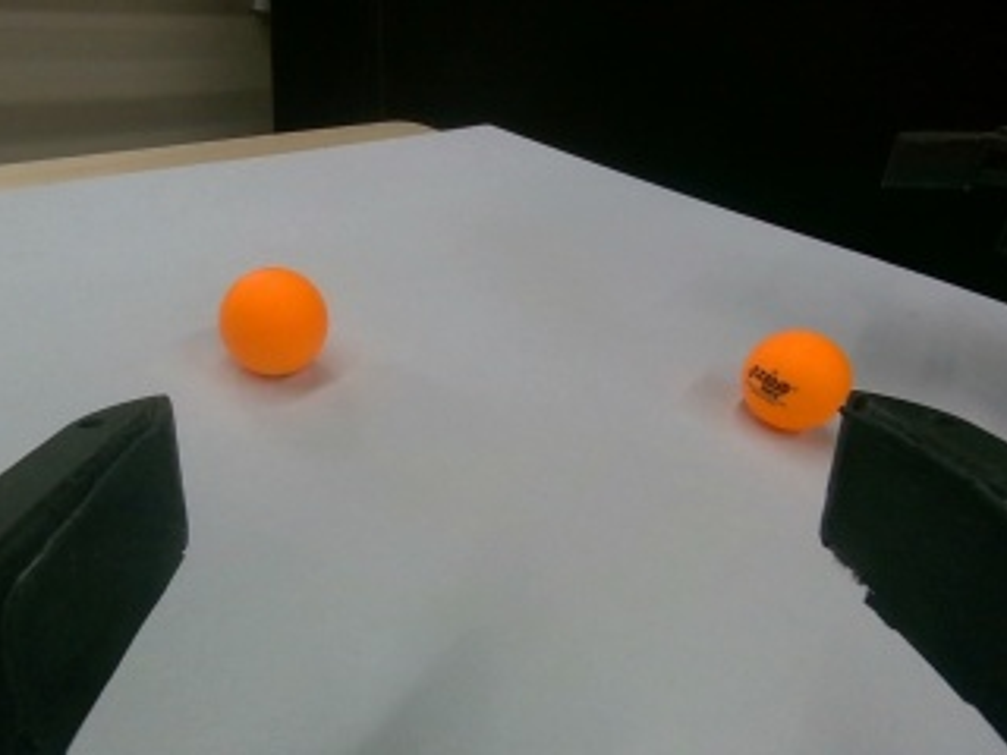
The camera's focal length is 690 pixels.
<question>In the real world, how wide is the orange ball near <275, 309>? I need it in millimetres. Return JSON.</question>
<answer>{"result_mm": 36}</answer>
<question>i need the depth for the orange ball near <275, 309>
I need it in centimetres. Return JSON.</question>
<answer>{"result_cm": 24.0}</answer>
